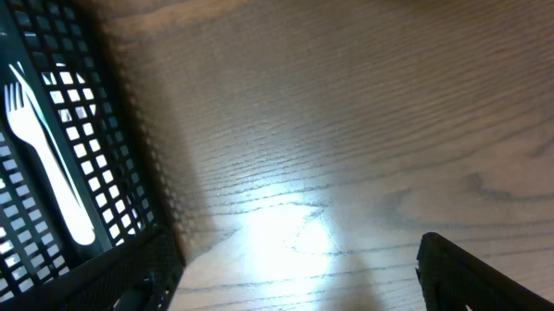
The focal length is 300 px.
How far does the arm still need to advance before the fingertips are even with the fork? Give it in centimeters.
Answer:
about 17.0 centimetres
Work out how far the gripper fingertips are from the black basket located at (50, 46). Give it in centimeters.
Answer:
about 21.2 centimetres
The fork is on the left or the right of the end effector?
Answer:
left
